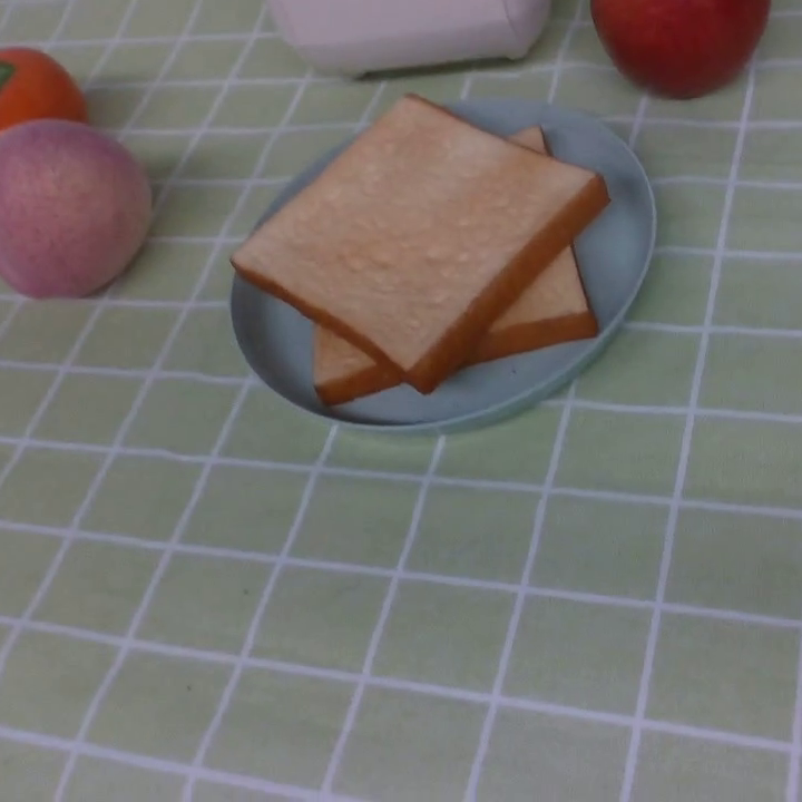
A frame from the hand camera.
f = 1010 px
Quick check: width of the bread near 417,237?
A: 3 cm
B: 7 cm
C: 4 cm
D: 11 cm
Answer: D: 11 cm
